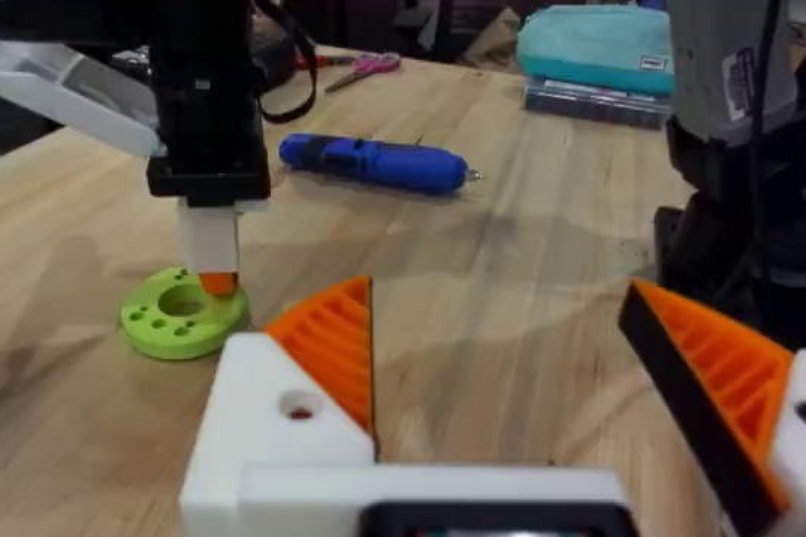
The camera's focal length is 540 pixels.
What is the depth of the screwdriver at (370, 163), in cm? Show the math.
True size: about 22.2 cm
Edges: (281, 152), (479, 177)
Size in pixels = sqrt((479 - 281)^2 + (177 - 152)^2) = 200 px
Depth = focal length * true size / size in pixels = 540 * 22.2 / 200 = 59.9 cm
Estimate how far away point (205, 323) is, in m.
0.382
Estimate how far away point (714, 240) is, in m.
0.409
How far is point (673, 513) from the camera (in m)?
0.301
